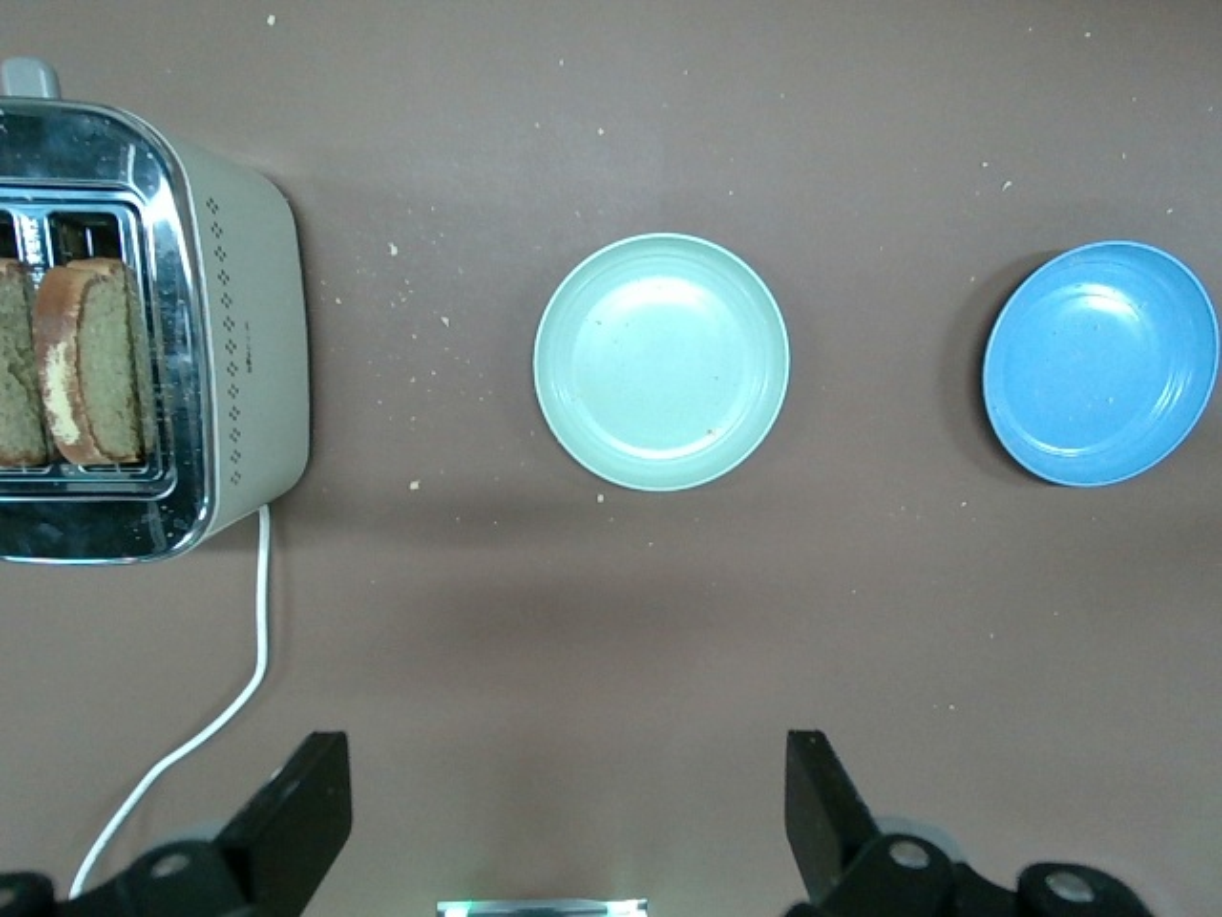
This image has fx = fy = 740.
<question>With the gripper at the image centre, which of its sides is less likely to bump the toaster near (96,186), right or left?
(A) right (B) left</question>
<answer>(A) right</answer>
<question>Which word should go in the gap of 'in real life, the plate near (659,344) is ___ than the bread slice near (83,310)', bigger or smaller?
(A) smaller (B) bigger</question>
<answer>(B) bigger</answer>
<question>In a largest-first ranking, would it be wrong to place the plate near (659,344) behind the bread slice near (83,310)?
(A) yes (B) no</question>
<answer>(A) yes</answer>
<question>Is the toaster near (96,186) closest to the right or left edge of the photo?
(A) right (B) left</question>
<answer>(B) left</answer>
